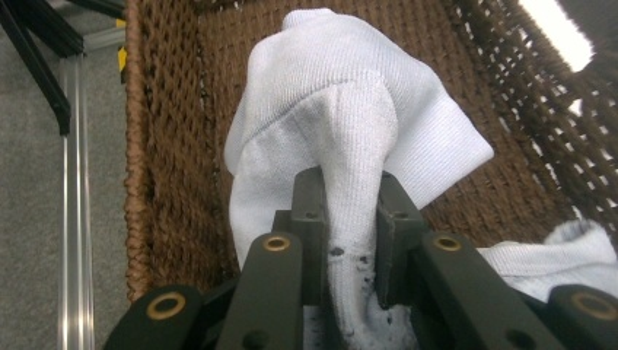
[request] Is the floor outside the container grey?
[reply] Yes, it is grey.
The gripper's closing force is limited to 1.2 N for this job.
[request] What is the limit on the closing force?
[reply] The closing force is limited to 1.2 N.
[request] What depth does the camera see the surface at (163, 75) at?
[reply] around 7.6 in
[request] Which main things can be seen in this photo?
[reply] Gripper, pale fabric, woven basket, metal rail, carpet
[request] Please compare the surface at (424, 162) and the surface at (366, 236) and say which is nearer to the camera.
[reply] the surface at (366, 236)
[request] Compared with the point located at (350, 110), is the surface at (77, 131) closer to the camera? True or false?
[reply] false
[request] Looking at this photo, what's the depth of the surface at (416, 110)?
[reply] around 4.1 in
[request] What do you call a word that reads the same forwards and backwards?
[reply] A palindrome
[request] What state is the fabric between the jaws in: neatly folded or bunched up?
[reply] It is bunched up and pinched between the jaws.
